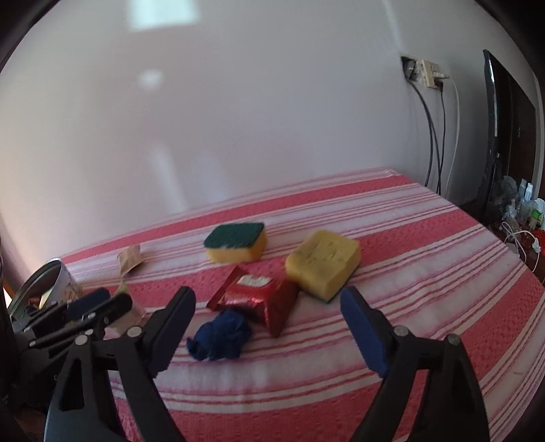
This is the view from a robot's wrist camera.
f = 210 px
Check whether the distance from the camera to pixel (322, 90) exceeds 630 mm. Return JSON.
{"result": false}
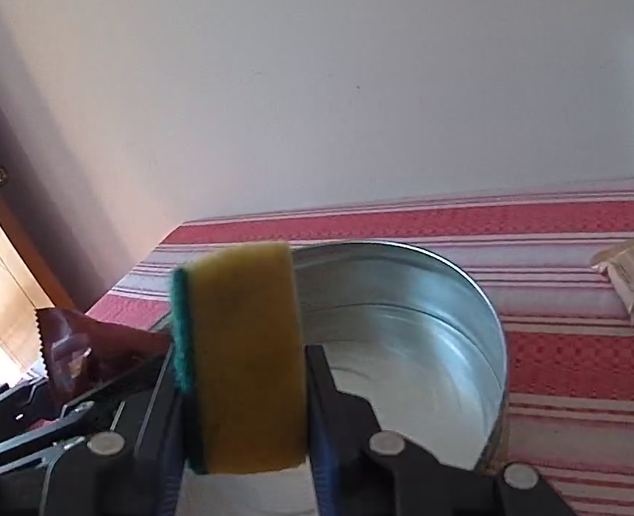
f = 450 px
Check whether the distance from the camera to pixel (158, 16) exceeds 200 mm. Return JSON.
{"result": true}
